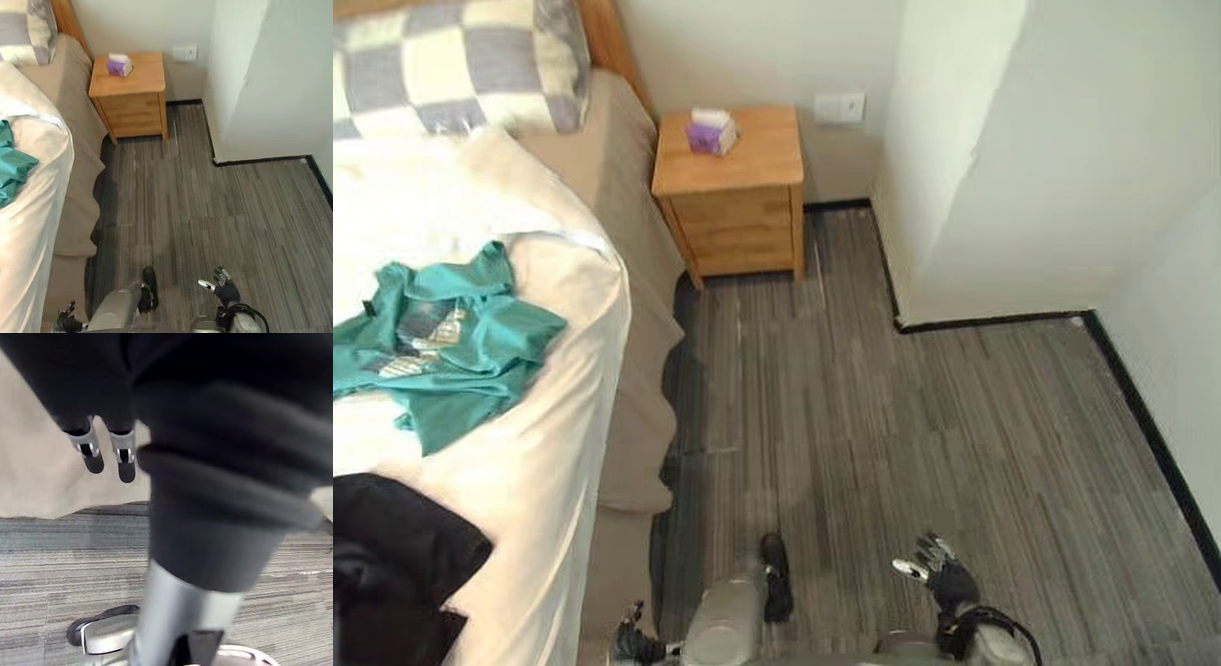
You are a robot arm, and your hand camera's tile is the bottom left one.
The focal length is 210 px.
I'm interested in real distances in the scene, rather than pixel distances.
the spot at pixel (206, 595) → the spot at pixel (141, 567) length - 55.7 cm.
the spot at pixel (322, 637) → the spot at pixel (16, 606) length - 103.1 cm.
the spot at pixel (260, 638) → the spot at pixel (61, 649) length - 61.8 cm.
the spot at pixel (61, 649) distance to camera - 48.6 cm.
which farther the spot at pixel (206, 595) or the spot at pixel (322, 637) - The spot at pixel (322, 637).
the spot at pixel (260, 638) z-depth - 71.2 cm.
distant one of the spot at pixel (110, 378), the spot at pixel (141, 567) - The spot at pixel (141, 567).
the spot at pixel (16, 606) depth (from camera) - 47.8 cm.
